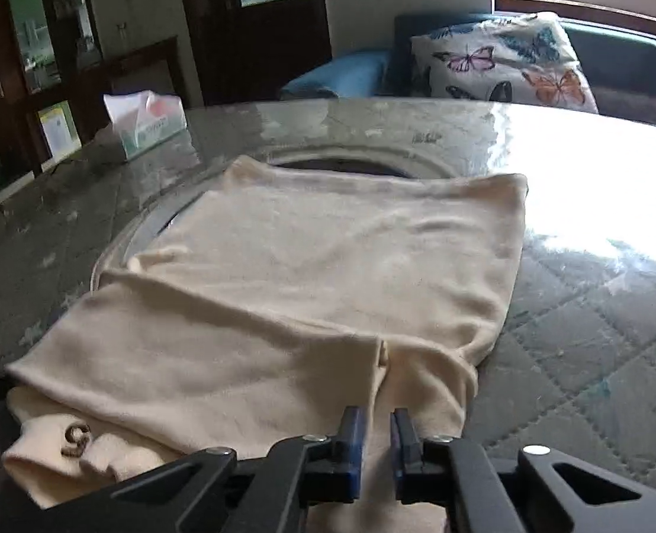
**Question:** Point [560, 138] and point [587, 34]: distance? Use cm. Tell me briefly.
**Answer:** About 141.6 cm, straight-line.

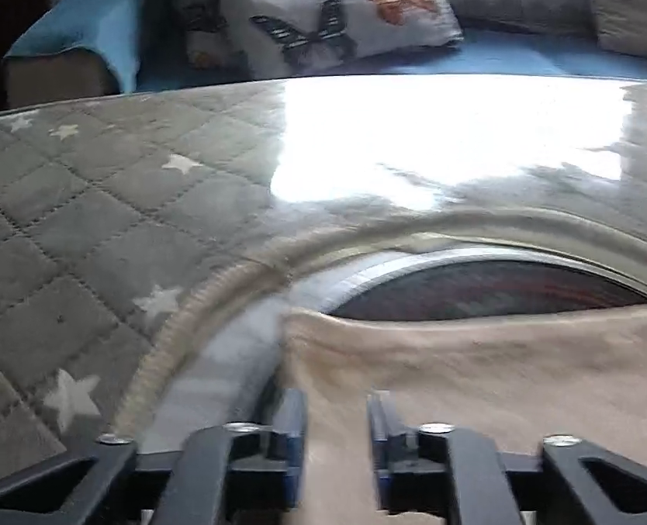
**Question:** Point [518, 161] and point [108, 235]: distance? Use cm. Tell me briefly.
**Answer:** About 24.5 cm, straight-line.

